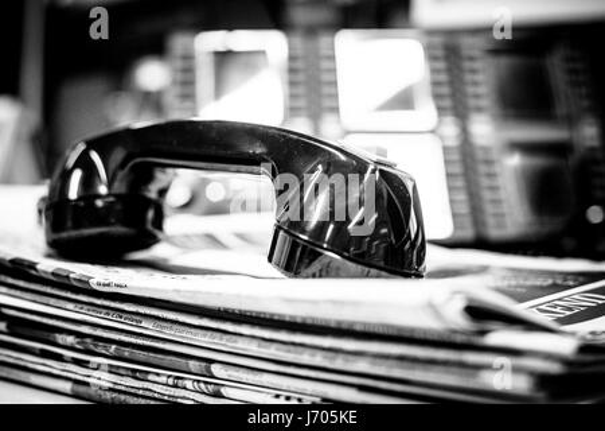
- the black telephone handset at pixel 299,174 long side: 20.0 cm
